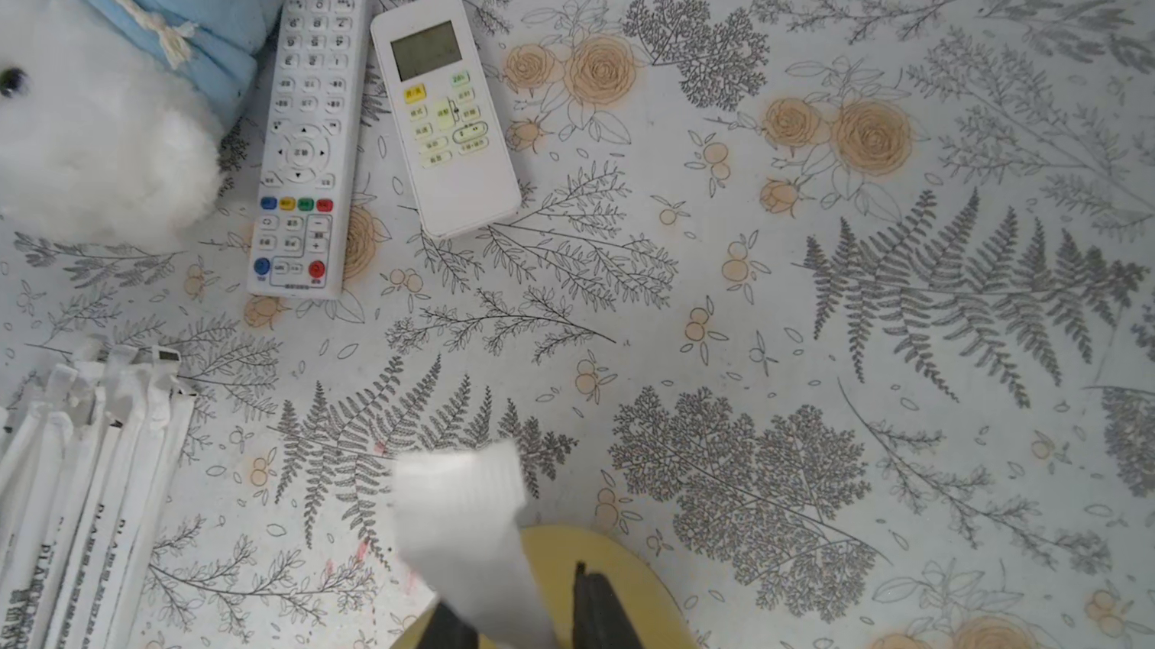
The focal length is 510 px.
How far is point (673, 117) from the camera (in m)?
0.281
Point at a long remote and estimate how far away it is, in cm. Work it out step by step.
Pixel: (305, 184)
Edge pixels: (268, 123), (357, 133)
Apparent size = √((357 - 268)² + (133 - 123)²) = 90 px
True size ≈ 4.9 cm
Depth = focal length · true size / apparent size = 510 · 4.9 / 90 = 27.8 cm
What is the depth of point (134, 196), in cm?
23.1
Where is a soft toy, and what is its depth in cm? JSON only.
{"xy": [92, 34], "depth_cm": 21.6}
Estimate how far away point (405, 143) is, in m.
0.275
